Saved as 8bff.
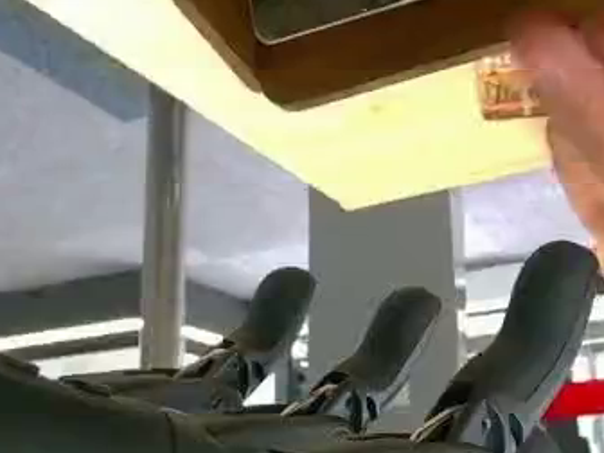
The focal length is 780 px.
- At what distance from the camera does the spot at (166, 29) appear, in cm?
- Roughly 39.0 cm.
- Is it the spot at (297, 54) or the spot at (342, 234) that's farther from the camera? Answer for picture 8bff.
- The spot at (342, 234).
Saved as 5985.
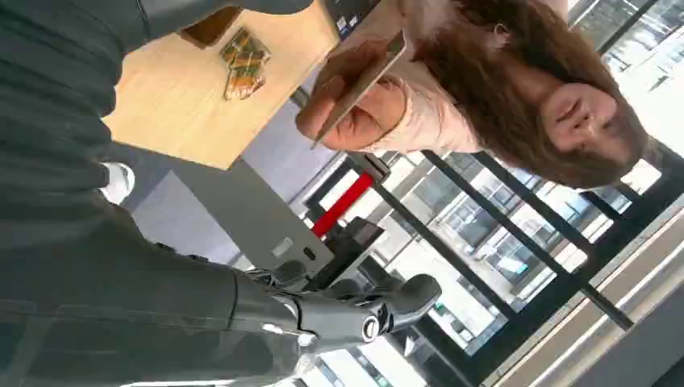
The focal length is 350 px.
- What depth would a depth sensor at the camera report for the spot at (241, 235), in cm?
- Roughly 109.0 cm.
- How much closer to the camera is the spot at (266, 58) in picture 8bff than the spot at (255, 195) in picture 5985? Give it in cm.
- 94.9 cm.
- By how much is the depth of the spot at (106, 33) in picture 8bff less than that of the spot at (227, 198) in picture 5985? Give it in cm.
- 74.0 cm.
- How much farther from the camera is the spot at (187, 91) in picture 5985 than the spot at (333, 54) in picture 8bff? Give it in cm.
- 30.7 cm.
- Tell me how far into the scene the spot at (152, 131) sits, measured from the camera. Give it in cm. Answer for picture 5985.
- Roughly 47.9 cm.
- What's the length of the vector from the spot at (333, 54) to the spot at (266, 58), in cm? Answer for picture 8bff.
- Roughly 1.6 cm.
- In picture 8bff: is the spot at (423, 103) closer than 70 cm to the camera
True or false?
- True.
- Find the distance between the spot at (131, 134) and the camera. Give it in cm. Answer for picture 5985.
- Roughly 45.5 cm.
